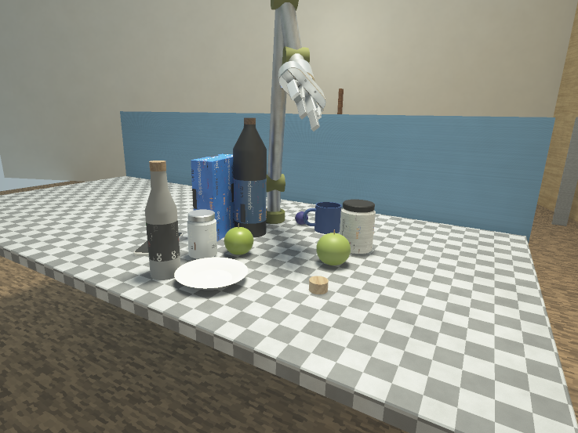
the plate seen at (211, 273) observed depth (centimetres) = 71.9
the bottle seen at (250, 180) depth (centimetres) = 90.1
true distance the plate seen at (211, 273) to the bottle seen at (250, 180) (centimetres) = 28.4
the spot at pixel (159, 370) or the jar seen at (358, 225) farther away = spot at pixel (159, 370)
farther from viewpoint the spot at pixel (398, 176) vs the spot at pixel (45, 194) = spot at pixel (45, 194)
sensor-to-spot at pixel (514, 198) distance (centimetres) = 102.3
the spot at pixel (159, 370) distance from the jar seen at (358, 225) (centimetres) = 98.6
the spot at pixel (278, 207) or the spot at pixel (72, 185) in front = spot at pixel (278, 207)
